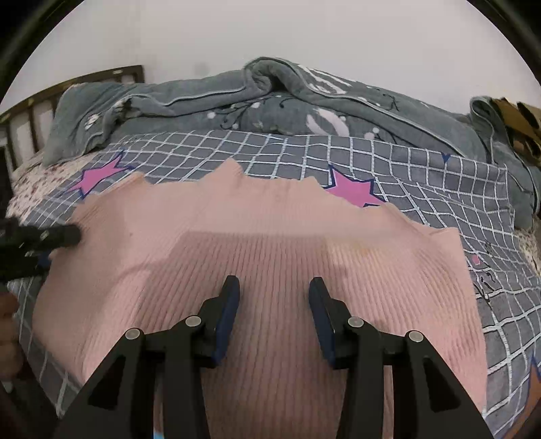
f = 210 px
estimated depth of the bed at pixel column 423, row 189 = 0.291 m.
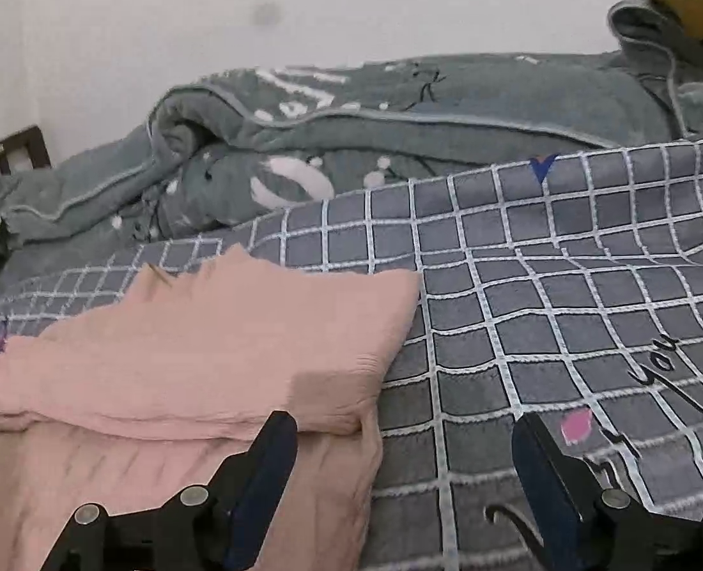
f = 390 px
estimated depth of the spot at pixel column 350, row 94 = 0.465 m.
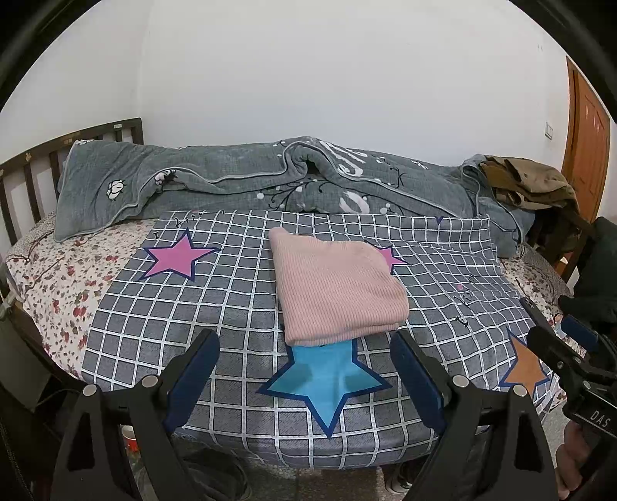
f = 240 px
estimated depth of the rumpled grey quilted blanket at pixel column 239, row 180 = 0.611 m.
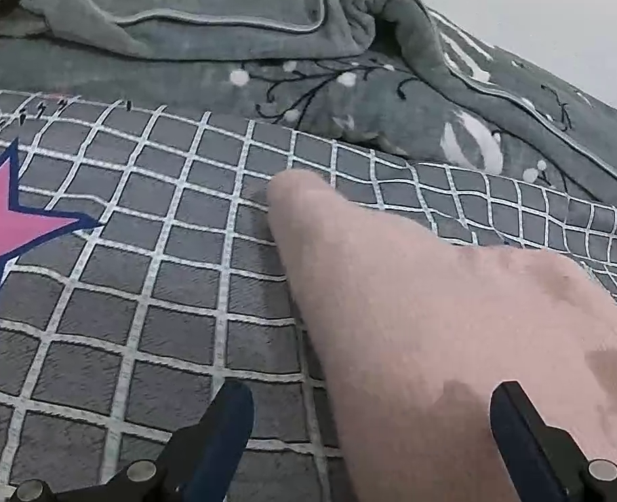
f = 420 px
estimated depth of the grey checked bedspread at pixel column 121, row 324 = 0.185 m.
